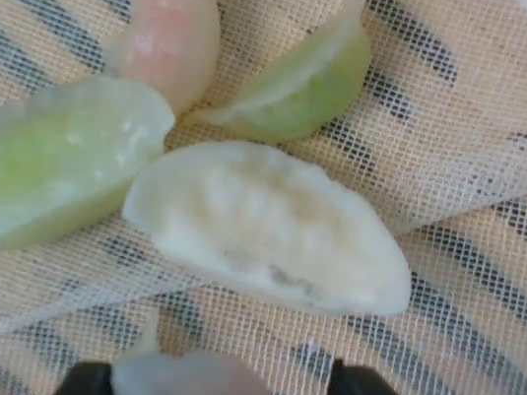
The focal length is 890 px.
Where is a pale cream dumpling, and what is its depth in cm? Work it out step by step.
Location: (166, 48)
Edges: (133, 15), (219, 45)
Size in pixels = √((219 - 133)² + (45 - 15)²) = 91 px
Real size ≈ 2.0 cm
Depth = focal length · real size / size in pixels = 890 · 2.0 / 91 = 19.6 cm
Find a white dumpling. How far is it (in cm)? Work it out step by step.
Location: (240, 211)
Edges: (142, 170), (410, 285)
Size in pixels = √((410 - 142)² + (285 - 170)²) = 292 px
Real size ≈ 6.2 cm
Depth = focal length · real size / size in pixels = 890 · 6.2 / 292 = 18.9 cm
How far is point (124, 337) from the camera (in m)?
0.202
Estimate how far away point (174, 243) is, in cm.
19.0
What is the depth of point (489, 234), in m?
0.202
